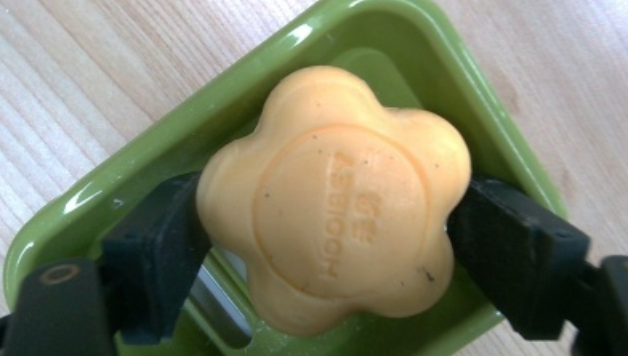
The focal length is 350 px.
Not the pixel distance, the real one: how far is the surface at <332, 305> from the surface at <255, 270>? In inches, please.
0.7in.

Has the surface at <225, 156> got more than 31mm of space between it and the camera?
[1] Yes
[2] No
1

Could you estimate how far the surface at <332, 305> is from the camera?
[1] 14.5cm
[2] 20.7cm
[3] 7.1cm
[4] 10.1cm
3

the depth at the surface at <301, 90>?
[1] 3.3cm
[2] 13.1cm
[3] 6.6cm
3

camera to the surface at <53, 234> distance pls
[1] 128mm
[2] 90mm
2

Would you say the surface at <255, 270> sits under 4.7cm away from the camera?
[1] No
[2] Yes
1

